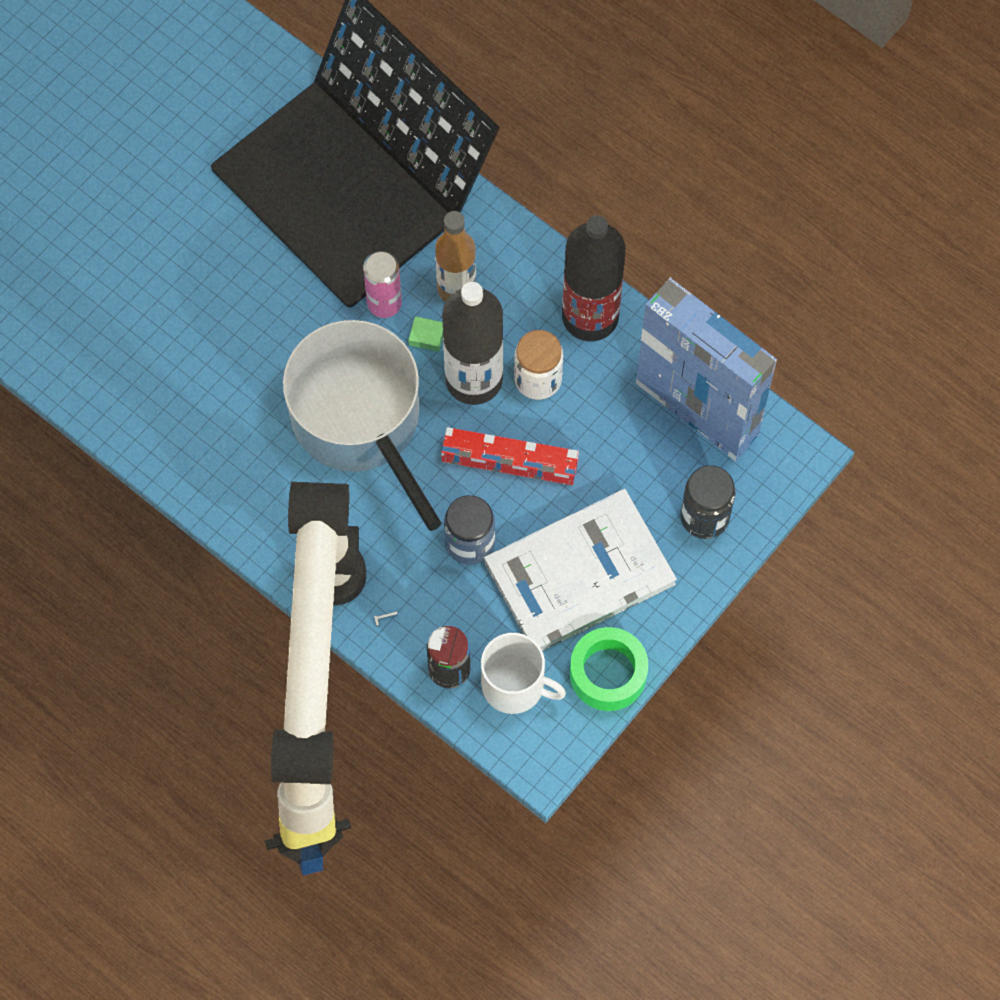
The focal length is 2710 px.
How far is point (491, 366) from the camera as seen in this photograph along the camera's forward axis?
13.082 feet

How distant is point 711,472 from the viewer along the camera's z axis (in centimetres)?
392.6

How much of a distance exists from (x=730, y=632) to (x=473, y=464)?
2.961 ft

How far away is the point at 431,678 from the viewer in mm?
3940

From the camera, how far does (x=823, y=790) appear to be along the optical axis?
4.68 metres

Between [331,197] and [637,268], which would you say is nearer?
[331,197]

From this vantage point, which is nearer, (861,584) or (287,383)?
(287,383)

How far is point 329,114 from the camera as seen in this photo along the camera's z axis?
4262mm

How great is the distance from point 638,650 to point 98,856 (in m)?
1.21

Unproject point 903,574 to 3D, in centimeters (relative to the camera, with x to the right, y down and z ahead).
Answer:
(71.9, 13.3, 482.1)

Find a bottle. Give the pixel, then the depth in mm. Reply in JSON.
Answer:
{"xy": [454, 256], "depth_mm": 4015}

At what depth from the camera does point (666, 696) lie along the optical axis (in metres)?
4.74

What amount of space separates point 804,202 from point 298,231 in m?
1.26

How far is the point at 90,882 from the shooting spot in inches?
182.08

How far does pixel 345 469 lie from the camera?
13.312ft

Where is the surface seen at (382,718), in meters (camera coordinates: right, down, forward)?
(-0.205, 0.382, 4.727)

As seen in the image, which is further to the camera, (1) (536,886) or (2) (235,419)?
(1) (536,886)

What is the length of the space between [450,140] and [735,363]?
0.63 meters
